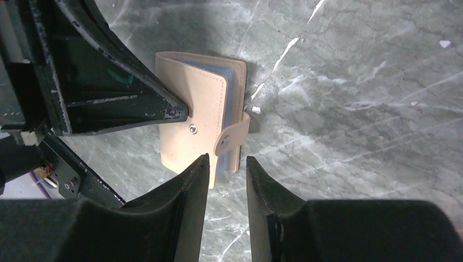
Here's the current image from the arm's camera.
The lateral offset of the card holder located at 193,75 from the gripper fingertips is 0.026 meters to the left.
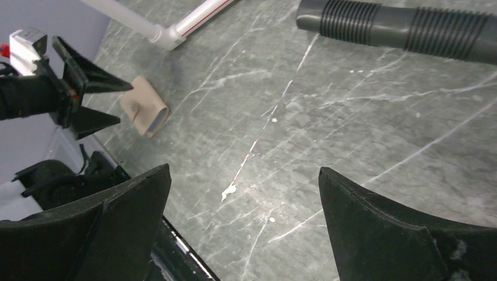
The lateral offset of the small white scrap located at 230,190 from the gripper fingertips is 0.030 meters to the left.
